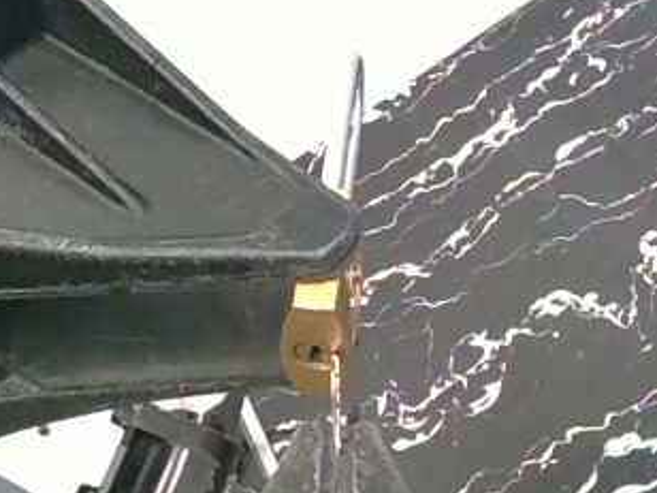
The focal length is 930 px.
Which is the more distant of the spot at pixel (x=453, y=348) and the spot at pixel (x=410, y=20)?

spot at pixel (x=410, y=20)

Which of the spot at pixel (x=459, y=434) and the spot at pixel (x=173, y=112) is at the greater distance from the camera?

spot at pixel (x=459, y=434)

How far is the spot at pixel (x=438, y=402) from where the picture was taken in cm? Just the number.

58.1

